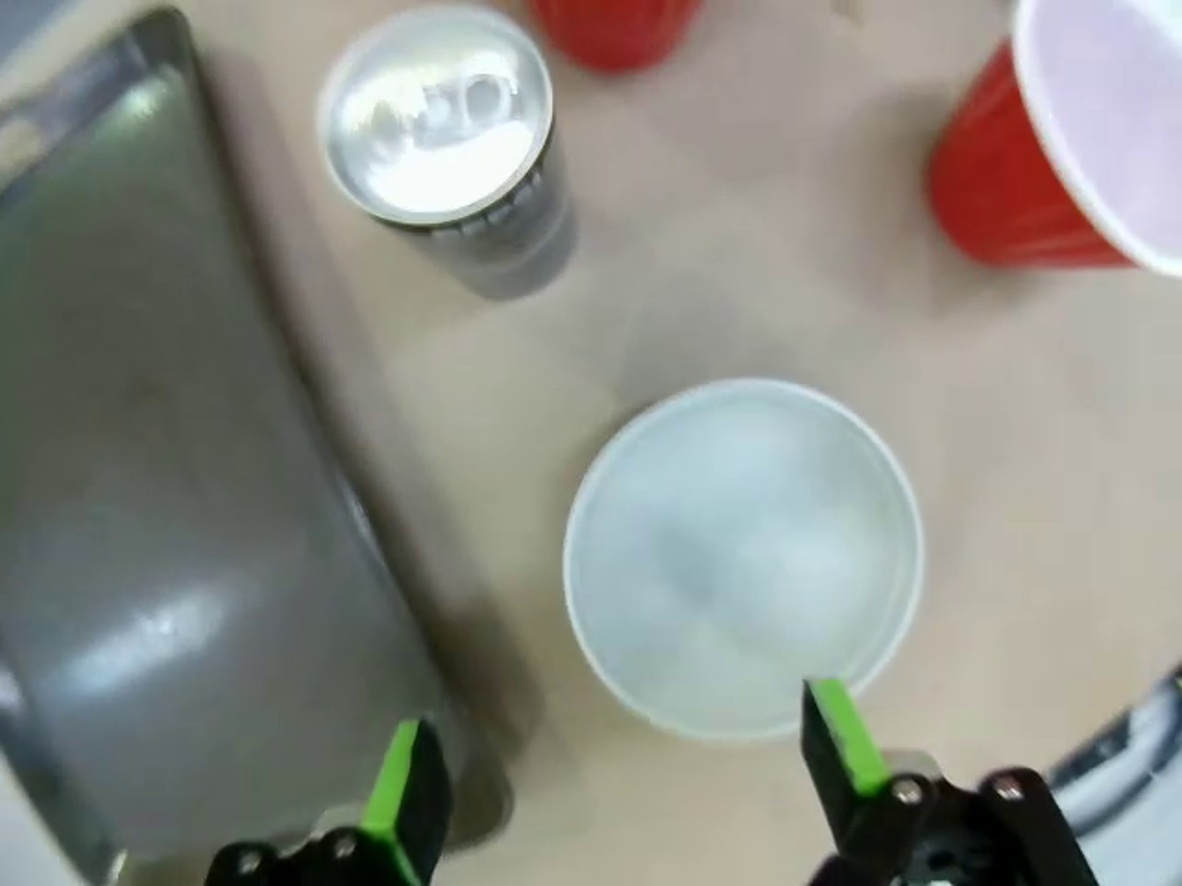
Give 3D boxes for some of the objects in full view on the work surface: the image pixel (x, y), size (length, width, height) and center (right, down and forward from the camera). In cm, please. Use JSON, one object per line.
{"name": "silver soda can", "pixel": [436, 122], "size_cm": [5.2, 4.9, 11.5], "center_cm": [-3.1, -7.3, 18.1]}

